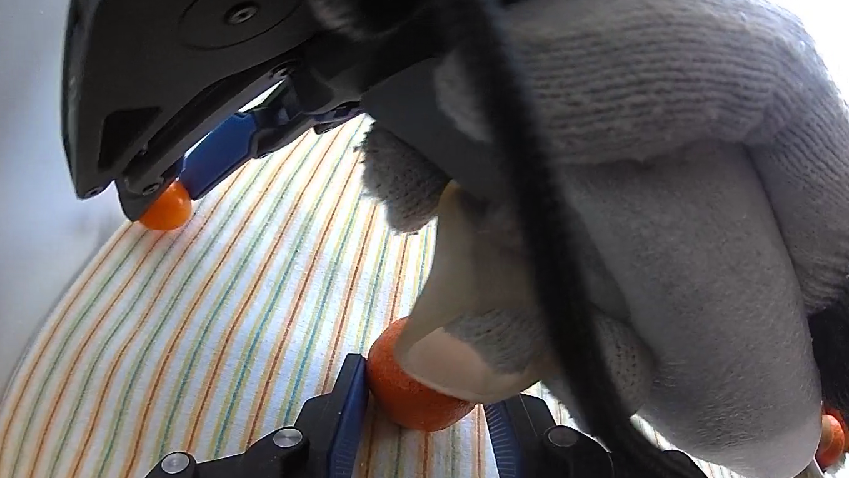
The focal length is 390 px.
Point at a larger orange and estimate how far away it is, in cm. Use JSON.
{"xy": [414, 401], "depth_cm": 10.4}
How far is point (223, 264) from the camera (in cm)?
14.2
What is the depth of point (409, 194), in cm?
6.2
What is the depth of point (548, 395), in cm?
14.5
